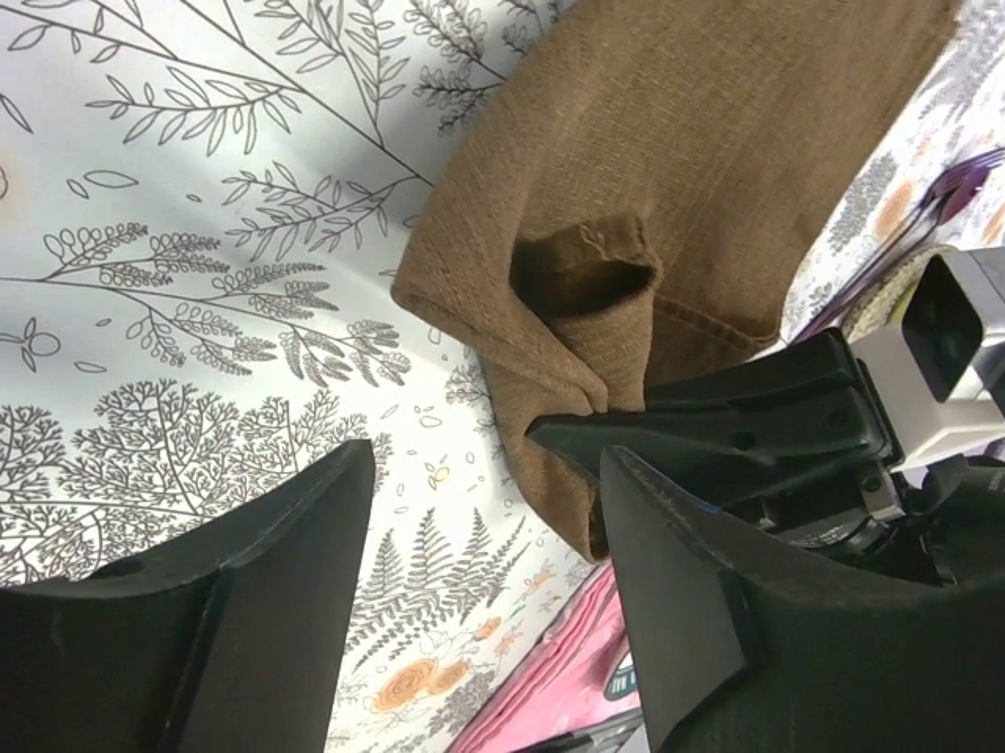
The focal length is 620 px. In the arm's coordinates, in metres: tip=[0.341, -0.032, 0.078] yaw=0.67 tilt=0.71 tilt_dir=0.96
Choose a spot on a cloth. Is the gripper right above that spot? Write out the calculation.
Cloth: pixel (682, 160)
Going straight down, the gripper lands at: (357, 341)
Offset right in the picture ≈ 0.131 m
Offset up in the picture ≈ 0.029 m
Picture right, in the arm's axes = (cos(yaw), sin(yaw)) = (cos(0.67), sin(0.67)) = (0.784, 0.621)
Picture up, in the arm's axes = (-sin(yaw), cos(yaw)) = (-0.621, 0.784)
Move = offset right × picture right + offset up × picture up = 0.131 × (0.784, 0.621) + 0.029 × (-0.621, 0.784) = (0.085, 0.104) m
Target = tip + move = (0.341, -0.032) + (0.085, 0.104) = (0.426, 0.072) m
Length of the move = √(0.085² + 0.104²) = 0.134 m
Lined up (within 0.02 m)? 0.134 ≥ 0.02, so no
